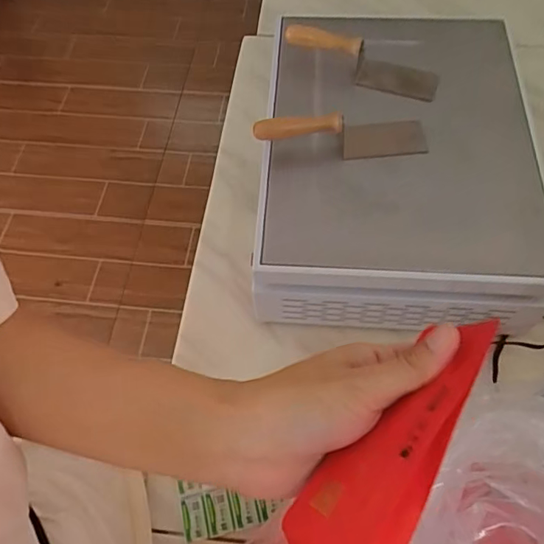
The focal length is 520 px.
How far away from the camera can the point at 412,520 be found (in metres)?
0.201

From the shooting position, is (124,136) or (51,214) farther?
(124,136)

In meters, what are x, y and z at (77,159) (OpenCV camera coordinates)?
(-0.623, -0.359, 1.647)

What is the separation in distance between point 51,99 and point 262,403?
1905 millimetres

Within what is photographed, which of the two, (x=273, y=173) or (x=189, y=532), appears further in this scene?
(x=273, y=173)

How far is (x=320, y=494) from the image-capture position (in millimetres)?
231

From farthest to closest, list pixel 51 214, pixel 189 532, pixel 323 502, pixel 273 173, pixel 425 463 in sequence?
pixel 51 214
pixel 273 173
pixel 189 532
pixel 323 502
pixel 425 463

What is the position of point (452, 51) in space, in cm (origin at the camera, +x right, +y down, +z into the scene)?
(23.4, -28.5, 66.7)

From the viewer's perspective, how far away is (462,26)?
0.700 meters

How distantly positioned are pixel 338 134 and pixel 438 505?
1.290ft

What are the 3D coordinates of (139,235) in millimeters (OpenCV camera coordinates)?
(-404, -111, 1573)

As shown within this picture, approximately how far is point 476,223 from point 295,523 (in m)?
0.420

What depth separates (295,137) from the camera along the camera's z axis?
584mm

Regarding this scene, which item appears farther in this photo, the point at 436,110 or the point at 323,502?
the point at 436,110

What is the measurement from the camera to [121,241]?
5.132 ft

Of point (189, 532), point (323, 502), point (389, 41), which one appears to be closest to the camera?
point (323, 502)

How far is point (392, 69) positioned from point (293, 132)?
0.179 meters

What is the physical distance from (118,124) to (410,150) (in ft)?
4.685

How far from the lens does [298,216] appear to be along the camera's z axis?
1.816ft

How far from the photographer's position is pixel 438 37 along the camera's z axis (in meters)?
0.680

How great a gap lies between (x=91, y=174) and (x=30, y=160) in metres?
0.193

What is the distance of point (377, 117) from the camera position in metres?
0.636

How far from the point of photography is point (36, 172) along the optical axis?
1.617 m
